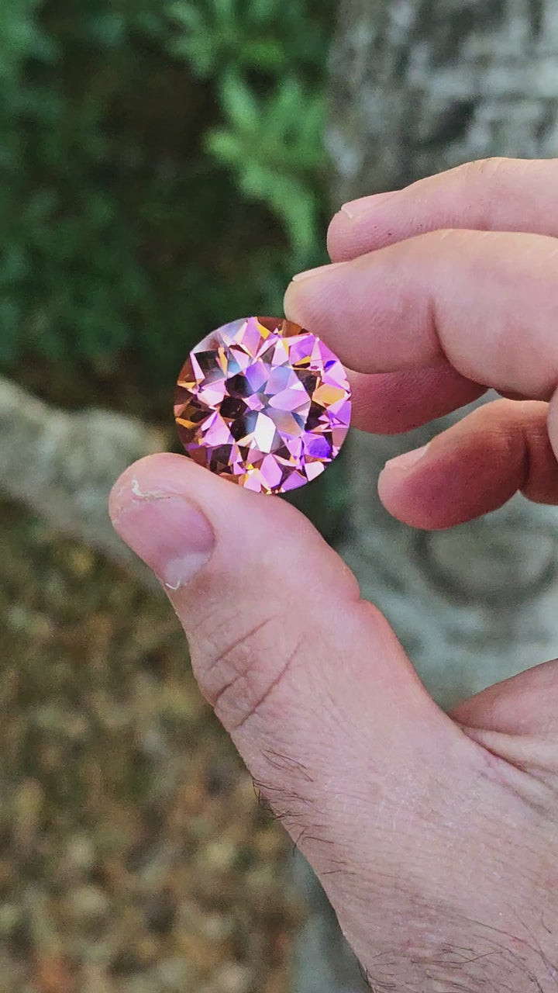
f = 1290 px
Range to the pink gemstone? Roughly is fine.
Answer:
16 cm
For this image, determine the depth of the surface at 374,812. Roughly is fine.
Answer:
16 cm
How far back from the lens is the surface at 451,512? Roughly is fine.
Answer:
21 cm
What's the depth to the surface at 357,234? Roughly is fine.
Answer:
19 cm
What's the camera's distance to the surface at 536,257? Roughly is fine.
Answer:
16 cm
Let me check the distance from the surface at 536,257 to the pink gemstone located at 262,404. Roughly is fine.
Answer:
4 cm
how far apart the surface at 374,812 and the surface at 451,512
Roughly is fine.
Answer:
6 cm
